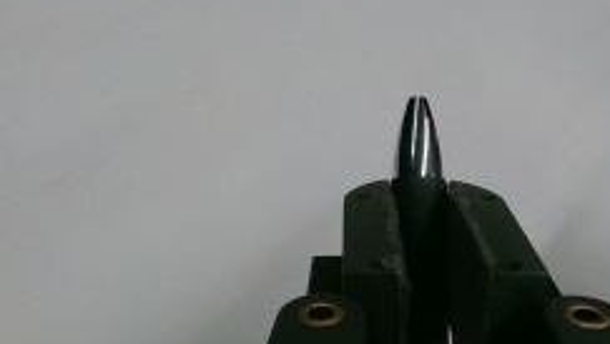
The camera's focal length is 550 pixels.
Let me know the depth of the spot at pixel (385, 239). Use centimeters. Format: JSON
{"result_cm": 8.4}
distance from the black pen at (417, 184) to the spot at pixel (453, 262)? Use centimeters. Format: JSON
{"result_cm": 1.7}
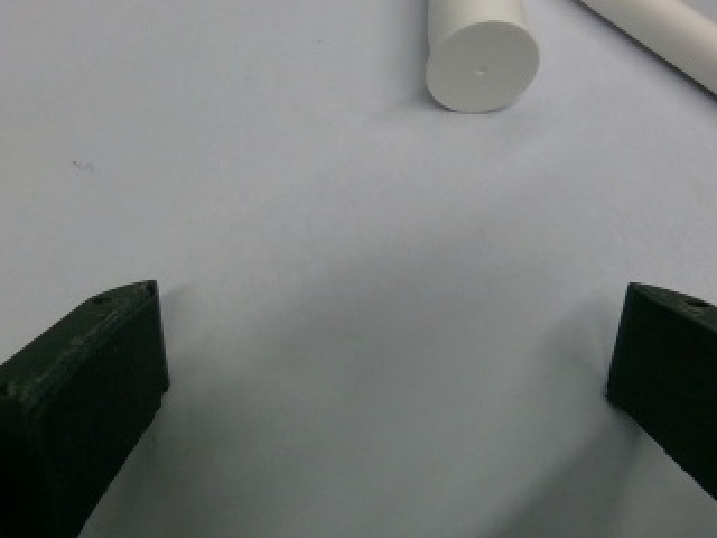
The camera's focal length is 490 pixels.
Let me know the depth of the spot at pixel (451, 178). Use centimeters. Format: JSON
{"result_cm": 12.1}
distance from the spot at pixel (393, 131) to the long stick at (704, 72)? Use centimeters. Format: JSON
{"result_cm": 8.4}
